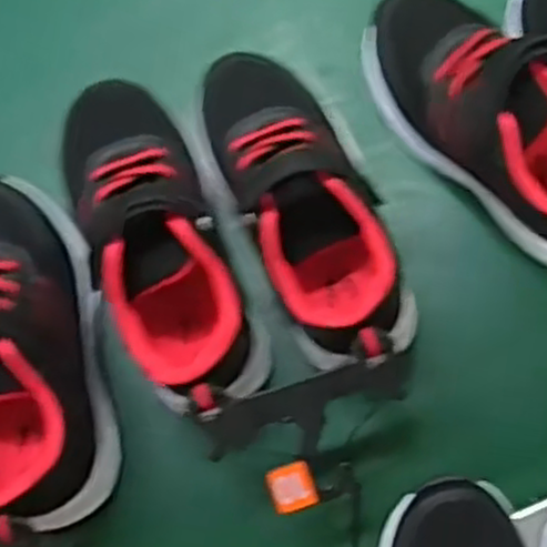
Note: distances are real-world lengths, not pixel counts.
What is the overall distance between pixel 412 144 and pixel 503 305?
10.6cm

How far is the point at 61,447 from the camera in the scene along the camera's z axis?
0.428 metres

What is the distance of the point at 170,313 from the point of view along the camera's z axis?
0.463 meters

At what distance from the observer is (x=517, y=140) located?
41.4 centimetres

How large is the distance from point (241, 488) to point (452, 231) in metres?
0.187

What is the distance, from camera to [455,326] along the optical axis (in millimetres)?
468

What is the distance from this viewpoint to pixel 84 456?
447 mm

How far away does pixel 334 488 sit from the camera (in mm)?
411

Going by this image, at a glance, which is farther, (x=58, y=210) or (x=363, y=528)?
(x=58, y=210)

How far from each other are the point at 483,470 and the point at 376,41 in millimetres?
250

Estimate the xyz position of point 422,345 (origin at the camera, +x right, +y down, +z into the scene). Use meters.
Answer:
(0.085, 0.041, 0.470)

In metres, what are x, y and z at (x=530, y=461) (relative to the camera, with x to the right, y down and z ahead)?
(0.139, 0.102, 0.437)

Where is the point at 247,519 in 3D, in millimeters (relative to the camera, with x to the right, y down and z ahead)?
(-13, 135, 463)

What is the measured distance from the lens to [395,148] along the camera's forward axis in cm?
49.2

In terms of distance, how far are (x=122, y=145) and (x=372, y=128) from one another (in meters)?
0.139

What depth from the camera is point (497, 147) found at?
0.424 metres

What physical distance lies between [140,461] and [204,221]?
5.63 inches

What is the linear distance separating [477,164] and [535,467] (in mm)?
167

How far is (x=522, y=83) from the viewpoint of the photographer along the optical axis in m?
0.412
